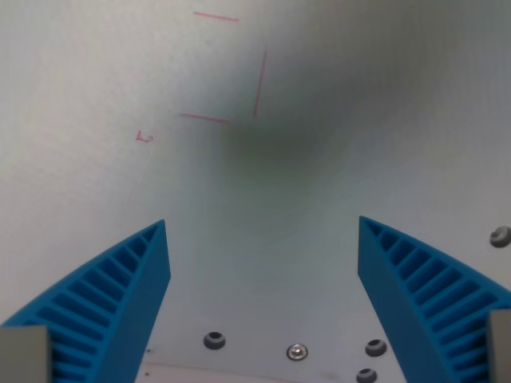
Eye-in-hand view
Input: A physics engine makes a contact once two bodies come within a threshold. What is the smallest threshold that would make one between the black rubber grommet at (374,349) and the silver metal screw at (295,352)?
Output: 4.8 centimetres
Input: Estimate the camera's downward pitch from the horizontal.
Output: 69 deg
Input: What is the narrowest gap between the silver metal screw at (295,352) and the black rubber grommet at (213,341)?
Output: 5.1 centimetres
